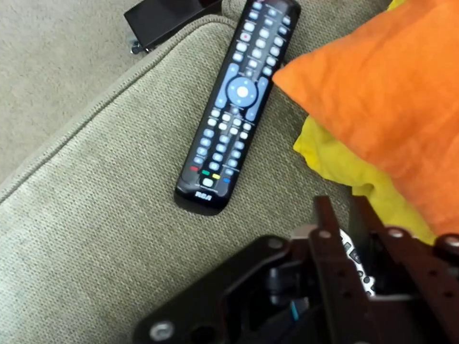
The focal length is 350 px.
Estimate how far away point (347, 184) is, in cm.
30.5
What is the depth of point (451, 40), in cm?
18.1
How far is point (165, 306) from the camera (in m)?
0.092
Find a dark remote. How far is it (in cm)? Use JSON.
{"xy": [269, 17], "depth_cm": 31.4}
